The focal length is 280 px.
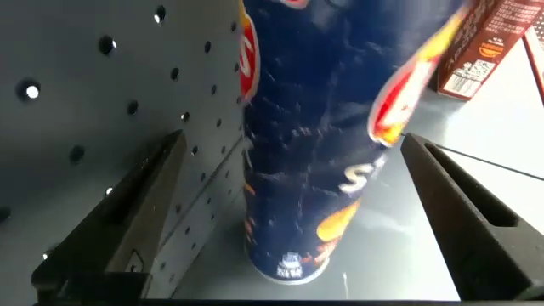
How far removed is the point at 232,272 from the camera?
184 mm

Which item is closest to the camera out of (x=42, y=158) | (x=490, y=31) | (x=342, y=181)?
(x=42, y=158)

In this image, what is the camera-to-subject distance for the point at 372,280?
189 millimetres

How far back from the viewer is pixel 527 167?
273 mm

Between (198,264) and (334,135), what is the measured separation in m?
0.140

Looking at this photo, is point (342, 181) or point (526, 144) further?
point (526, 144)

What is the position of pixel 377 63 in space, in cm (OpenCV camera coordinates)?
(2.9, -2.6, 7.4)

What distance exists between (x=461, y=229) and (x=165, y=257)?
0.141m

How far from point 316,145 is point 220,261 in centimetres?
12.6

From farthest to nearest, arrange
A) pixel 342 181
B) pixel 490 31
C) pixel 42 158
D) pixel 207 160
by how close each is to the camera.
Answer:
1. pixel 490 31
2. pixel 207 160
3. pixel 342 181
4. pixel 42 158

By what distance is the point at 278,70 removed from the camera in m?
0.083

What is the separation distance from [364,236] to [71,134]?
195mm

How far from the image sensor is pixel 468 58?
306 millimetres

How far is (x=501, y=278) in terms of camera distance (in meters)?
0.070

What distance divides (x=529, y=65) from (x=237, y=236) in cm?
51.0

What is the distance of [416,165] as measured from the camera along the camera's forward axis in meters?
0.111

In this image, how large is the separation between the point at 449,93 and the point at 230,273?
1.098ft

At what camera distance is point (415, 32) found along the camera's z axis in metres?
0.069

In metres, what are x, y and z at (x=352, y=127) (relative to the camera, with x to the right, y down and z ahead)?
(0.027, -0.011, 0.089)

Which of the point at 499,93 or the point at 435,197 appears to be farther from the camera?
the point at 499,93

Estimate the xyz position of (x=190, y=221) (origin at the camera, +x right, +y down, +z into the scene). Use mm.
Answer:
(-47, 37, 168)

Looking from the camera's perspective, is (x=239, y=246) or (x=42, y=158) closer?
(x=42, y=158)

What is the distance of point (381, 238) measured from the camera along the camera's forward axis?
21.0 cm
